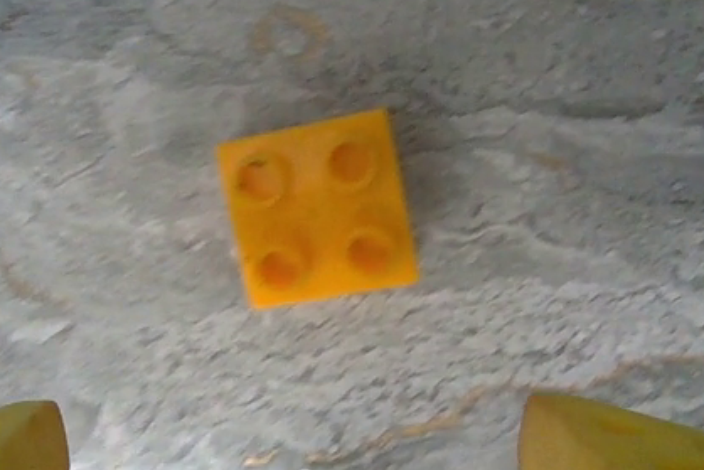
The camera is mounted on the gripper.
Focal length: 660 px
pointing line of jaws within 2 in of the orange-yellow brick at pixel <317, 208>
Yes
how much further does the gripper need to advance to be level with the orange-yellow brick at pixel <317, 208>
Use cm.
3.4 cm
